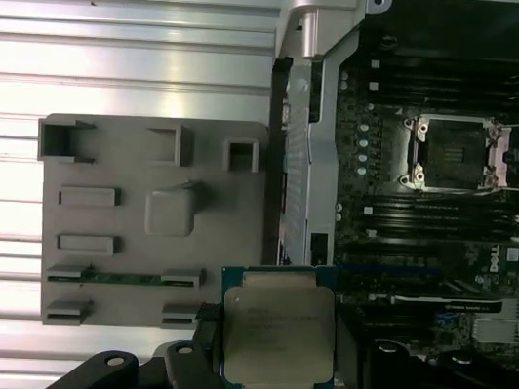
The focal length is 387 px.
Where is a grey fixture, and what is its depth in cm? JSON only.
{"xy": [155, 216], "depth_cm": 24.3}
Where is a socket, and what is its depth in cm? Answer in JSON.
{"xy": [452, 152], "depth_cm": 37.5}
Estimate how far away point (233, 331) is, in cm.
14.5
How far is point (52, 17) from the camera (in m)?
0.378
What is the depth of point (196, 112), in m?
0.384
